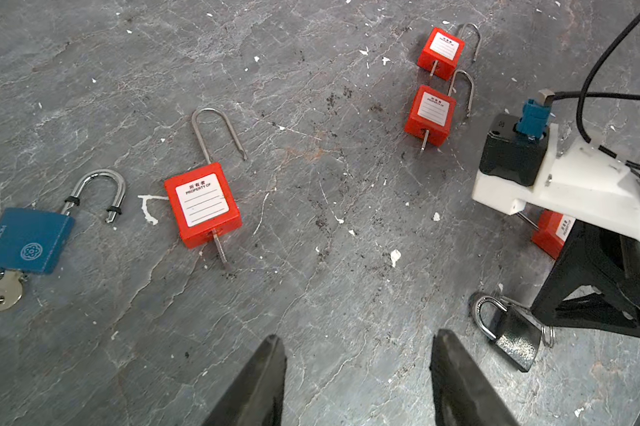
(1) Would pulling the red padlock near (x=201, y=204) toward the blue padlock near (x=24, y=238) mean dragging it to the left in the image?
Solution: Yes.
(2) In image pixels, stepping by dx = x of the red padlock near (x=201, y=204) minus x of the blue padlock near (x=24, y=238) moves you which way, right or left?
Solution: Right.
